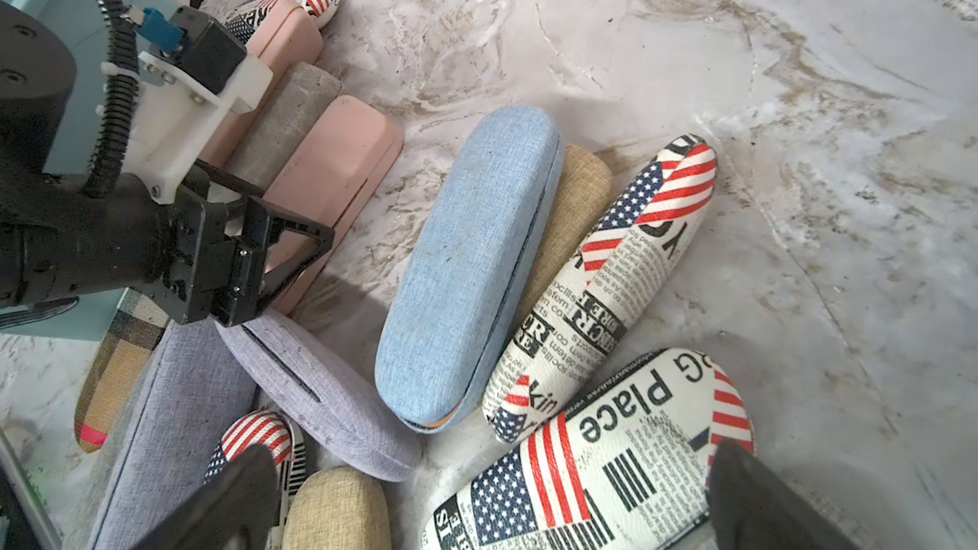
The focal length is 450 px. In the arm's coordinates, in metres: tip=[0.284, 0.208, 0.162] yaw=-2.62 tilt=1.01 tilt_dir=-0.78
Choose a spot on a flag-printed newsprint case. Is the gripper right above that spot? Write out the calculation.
Flag-printed newsprint case: pixel (591, 494)
Going straight down, the gripper lands at: (597, 467)
Gap right in the picture ≈ -0.003 m
Gap up in the picture ≈ -0.010 m
Picture right, in the arm's axes = (cos(yaw), sin(yaw)) = (cos(-2.62), sin(-2.62)) = (-0.867, -0.498)
Picture up, in the arm's axes = (-sin(yaw), cos(yaw)) = (0.498, -0.867)
Move = gap right × picture right + gap up × picture up = -0.003 × (-0.867, -0.498) + (-0.010) × (0.498, -0.867) = (-0.002, 0.010) m
Target = tip + move = (0.284, 0.208) + (-0.002, 0.010) = (0.282, 0.218) m
Distance to move = √((-0.002)² + 0.010²) = 0.010 m
Lined up (within 0.02 m)? 0.010 < 0.02, so yes
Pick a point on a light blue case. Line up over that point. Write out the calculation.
Light blue case: pixel (442, 342)
Going straight down, the gripper lands at: (597, 467)
Gap right in the picture ≈ -0.057 m
Gap up in the picture ≈ 0.045 m
Picture right, in the arm's axes = (cos(yaw), sin(yaw)) = (cos(-2.62), sin(-2.62)) = (-0.867, -0.498)
Picture up, in the arm's axes = (-sin(yaw), cos(yaw)) = (0.498, -0.867)
Move = gap right × picture right + gap up × picture up = -0.057 × (-0.867, -0.498) + 0.045 × (0.498, -0.867) = (0.072, -0.011) m
Target = tip + move = (0.284, 0.208) + (0.072, -0.011) = (0.356, 0.197) m
Distance to move = √(0.072² + (-0.011)²) = 0.073 m
Already lined up (within 0.02 m)? 0.073 ≥ 0.02, so no
